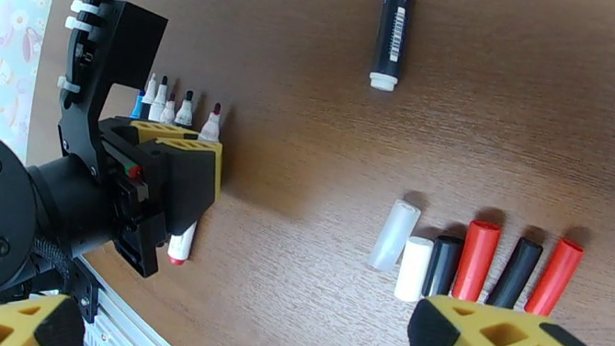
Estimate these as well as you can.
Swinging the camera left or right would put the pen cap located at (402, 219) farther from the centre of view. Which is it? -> Left.
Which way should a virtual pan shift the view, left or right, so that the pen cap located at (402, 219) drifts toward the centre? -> Right.
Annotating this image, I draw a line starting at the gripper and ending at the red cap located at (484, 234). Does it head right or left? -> Right.
